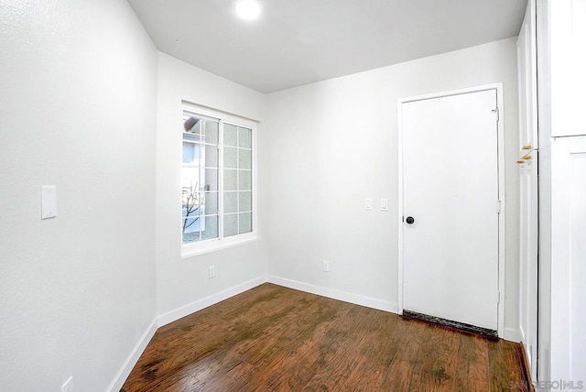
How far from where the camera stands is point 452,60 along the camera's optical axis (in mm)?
2600

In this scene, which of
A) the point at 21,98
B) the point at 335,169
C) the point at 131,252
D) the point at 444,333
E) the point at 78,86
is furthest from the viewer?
the point at 335,169

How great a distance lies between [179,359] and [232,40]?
2.62m

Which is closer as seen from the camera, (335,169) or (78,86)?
(78,86)

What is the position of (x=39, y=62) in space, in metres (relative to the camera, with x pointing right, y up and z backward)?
(-1.02, 0.54, -1.13)

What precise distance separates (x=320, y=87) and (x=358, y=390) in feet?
9.89

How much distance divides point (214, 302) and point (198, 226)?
869 mm

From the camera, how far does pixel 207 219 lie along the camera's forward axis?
325cm

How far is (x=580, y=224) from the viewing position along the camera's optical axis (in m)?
1.34

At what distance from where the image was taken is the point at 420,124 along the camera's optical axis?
8.96ft

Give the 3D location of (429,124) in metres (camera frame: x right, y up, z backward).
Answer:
(1.31, 0.69, -2.69)

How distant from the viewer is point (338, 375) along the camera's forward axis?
1923 mm

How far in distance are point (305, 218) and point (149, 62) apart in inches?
90.3

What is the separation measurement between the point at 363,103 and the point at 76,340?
3047 millimetres

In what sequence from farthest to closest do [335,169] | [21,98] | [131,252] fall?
[335,169] > [131,252] > [21,98]

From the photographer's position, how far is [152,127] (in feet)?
8.20

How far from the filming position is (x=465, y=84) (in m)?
2.54

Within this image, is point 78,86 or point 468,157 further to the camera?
point 468,157

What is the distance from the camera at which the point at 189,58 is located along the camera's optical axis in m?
2.75

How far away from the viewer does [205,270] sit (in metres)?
3.04

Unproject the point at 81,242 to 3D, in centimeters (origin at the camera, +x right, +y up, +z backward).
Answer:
(-108, -24, -144)

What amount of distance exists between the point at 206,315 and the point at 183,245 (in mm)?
753

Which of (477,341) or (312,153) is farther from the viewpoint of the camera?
(312,153)
